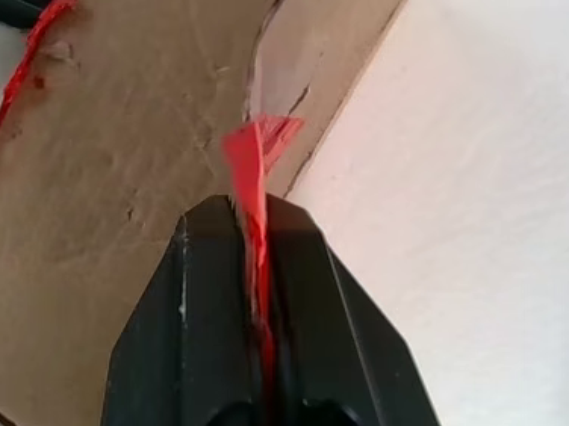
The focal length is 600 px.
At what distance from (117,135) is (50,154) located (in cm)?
1.4

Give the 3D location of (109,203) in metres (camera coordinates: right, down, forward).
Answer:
(-0.031, -0.002, 0.104)

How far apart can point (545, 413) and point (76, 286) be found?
0.181 m

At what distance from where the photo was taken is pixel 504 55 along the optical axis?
0.692 feet

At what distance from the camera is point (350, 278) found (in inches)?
2.86

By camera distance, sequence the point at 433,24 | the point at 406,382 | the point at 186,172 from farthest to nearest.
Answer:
the point at 433,24 → the point at 186,172 → the point at 406,382

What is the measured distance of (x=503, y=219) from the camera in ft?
0.710

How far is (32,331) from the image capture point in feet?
0.340

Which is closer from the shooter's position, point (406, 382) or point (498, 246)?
point (406, 382)

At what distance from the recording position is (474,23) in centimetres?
20.9

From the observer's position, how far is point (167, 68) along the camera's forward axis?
0.332 feet

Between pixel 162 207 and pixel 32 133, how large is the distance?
3.0 cm

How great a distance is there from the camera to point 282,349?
0.212 feet

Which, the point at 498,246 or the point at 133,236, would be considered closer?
the point at 133,236

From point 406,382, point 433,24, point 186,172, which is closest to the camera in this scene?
point 406,382

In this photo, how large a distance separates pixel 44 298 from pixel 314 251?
5.7 centimetres

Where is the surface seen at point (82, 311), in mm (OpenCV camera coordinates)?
(-35, 17, 102)

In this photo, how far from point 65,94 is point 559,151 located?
0.564 feet

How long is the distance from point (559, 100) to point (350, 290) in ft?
0.564

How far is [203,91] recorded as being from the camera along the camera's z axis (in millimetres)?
99

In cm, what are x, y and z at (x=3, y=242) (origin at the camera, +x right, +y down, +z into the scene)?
(-5.2, 0.6, 10.7)

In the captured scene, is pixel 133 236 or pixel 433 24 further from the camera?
pixel 433 24

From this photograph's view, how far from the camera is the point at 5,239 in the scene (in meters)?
0.107
